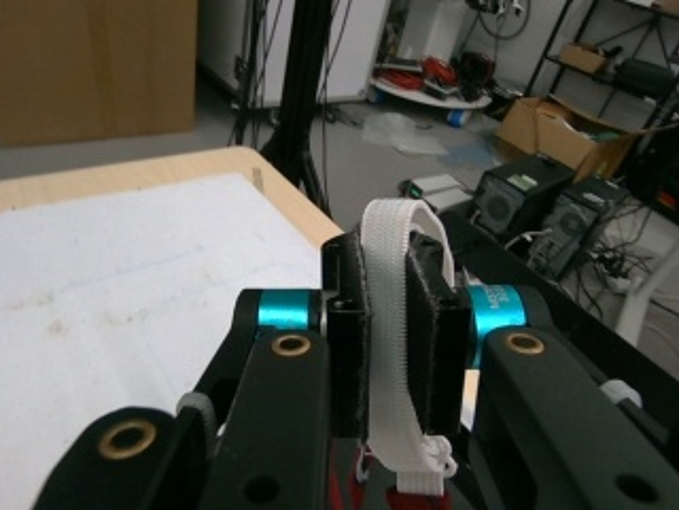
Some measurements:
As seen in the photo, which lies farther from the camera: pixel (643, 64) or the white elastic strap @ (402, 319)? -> Pixel (643, 64)
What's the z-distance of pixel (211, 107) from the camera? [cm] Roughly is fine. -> 235 cm
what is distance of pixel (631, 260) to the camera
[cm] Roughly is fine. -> 192 cm
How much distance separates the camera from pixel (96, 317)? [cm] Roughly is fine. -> 39 cm
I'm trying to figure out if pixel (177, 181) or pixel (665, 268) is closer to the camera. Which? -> Pixel (177, 181)
